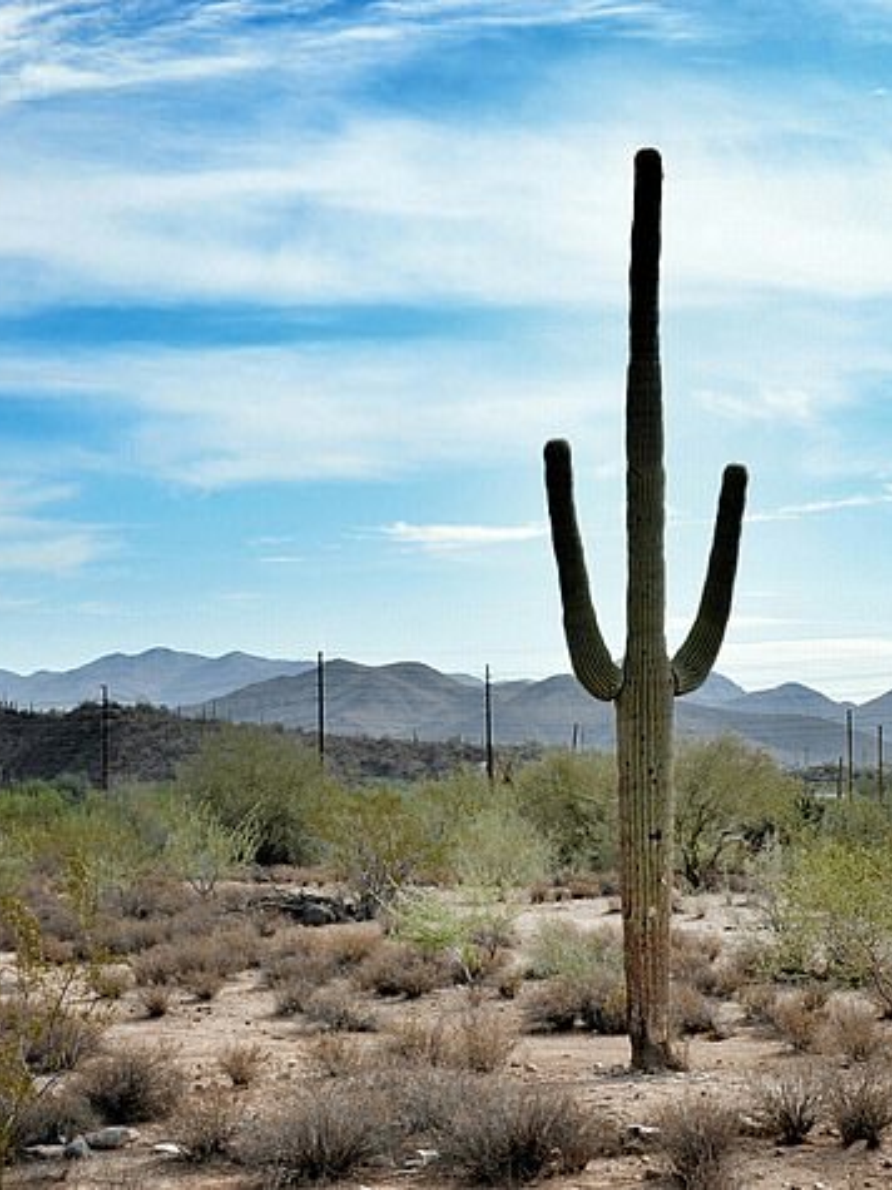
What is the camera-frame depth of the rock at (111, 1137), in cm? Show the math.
Edge pixels: (85, 1141), (138, 1134)
Real size across the view: about 37.0 cm
Size in pixels = sqrt((138 - 85)^2 + (1141 - 1134)^2) = 53 px
Focal length: about 1750 px
Distance = focal length * real size / size in pixels = 1750 * 37.0 / 53 = 1221.7 cm
